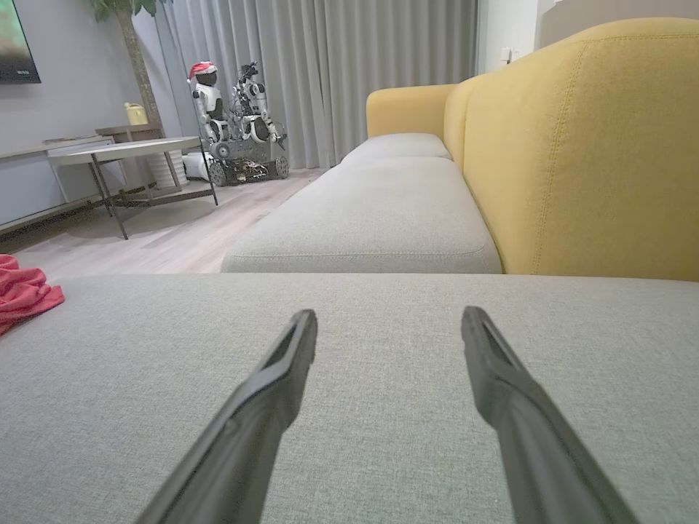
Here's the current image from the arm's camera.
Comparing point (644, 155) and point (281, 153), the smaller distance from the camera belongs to point (644, 155).
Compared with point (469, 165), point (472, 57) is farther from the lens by 206 centimetres.
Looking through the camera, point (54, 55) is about 272 centimetres away.
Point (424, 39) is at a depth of 337 centimetres.
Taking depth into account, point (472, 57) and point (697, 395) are 379 centimetres apart.
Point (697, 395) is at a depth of 23 centimetres.
